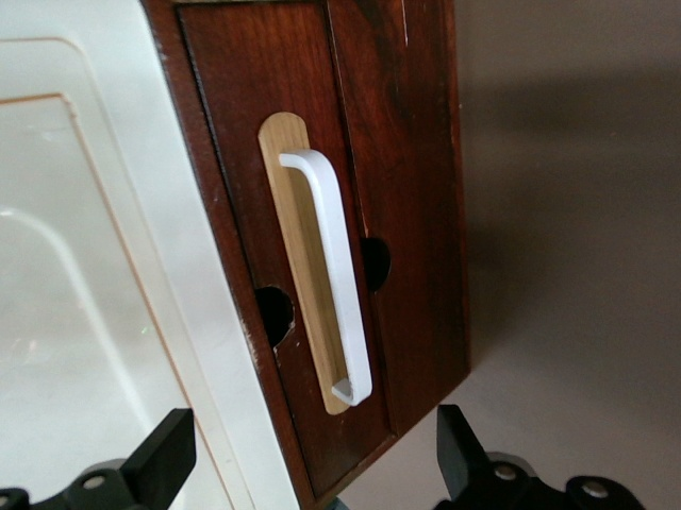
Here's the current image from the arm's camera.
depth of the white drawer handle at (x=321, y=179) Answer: 0.205 m
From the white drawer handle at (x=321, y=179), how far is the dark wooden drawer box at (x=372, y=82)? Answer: 0.085 m
